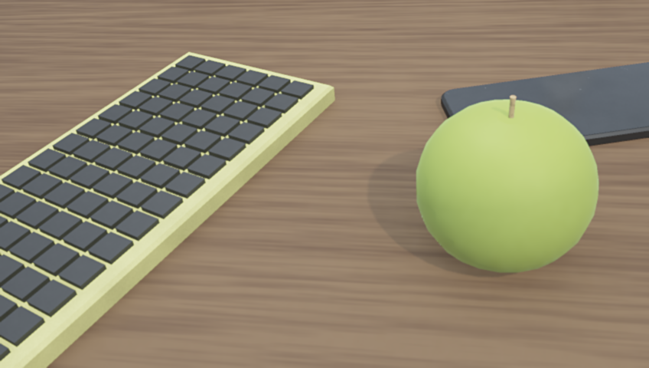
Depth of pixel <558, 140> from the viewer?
28.6 cm
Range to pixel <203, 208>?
36.8 cm
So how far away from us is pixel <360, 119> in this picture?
44.4 cm
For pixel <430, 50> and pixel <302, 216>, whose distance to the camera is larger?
pixel <430, 50>
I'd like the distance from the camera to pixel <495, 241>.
28.6 cm
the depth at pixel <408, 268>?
33.3 cm
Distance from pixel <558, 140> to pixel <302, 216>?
14.5 cm
